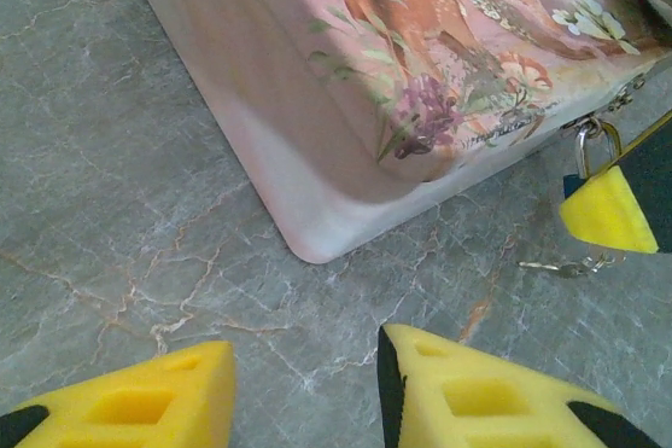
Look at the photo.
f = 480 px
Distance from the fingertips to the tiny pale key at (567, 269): 189 mm.
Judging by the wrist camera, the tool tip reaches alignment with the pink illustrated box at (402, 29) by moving up.
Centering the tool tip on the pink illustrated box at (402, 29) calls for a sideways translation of 26 mm right.
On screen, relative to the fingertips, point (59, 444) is lower.
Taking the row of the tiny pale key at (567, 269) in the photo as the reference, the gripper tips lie below it.
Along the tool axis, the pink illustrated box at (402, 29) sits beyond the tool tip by 65 mm.
